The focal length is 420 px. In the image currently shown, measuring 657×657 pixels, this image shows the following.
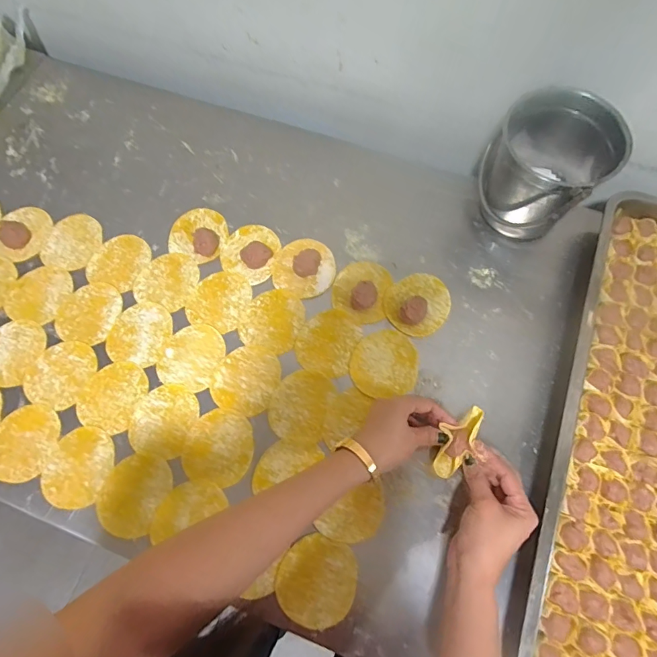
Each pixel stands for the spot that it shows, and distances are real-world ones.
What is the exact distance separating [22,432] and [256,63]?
1.993 ft

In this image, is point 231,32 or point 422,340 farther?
point 231,32

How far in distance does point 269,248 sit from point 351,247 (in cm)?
11.1

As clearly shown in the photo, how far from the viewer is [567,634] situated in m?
0.390

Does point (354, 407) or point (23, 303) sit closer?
point (354, 407)

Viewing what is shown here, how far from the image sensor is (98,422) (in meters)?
0.498

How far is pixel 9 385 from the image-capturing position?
0.520 meters

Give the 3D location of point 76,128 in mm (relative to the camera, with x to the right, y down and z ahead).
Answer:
(-387, -306, 644)

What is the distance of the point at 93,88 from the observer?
2.197ft

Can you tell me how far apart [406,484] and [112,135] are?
650 millimetres

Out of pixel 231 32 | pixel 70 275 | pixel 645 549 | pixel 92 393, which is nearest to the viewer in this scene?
pixel 645 549

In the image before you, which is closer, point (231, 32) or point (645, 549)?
point (645, 549)

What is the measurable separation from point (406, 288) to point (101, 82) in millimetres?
589

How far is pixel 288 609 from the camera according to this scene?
42.6 cm

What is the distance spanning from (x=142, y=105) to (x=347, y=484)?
2.113 ft

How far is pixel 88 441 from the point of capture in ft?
1.612

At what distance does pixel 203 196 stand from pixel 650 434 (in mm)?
625

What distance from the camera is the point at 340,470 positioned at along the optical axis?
377 millimetres

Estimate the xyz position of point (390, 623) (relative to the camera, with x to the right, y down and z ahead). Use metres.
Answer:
(0.063, 0.299, 0.427)

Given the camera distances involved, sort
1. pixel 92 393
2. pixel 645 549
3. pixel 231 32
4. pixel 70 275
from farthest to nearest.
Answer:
pixel 231 32, pixel 70 275, pixel 92 393, pixel 645 549

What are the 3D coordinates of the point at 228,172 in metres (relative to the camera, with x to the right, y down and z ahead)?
(-0.147, -0.227, 0.614)

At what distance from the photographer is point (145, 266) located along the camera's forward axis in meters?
0.567

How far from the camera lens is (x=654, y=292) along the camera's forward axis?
1.662 ft
